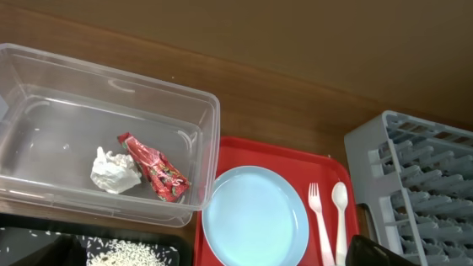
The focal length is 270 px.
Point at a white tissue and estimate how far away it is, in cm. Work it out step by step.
Position in the image: (115, 175)
Edges: (93, 166), (140, 179)
Size in the image = sqrt((140 - 93)^2 + (179 - 166)^2) = 49 px
Actual size ≈ 6.9 cm
Distance = focal length * actual size / size in the image = 270 * 6.9 / 49 = 38.0 cm
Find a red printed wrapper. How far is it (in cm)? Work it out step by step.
Position in the image: (169, 183)
Edges: (122, 135), (180, 195)
Size in the image = sqrt((180 - 122)^2 + (195 - 135)^2) = 83 px
Actual size ≈ 13.4 cm
Distance = focal length * actual size / size in the image = 270 * 13.4 / 83 = 43.6 cm
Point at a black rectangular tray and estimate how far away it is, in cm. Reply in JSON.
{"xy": [2, 231], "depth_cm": 35.6}
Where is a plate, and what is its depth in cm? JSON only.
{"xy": [255, 227], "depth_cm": 45.5}
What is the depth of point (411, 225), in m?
0.431
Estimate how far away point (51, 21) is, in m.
0.528
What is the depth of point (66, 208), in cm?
38.9
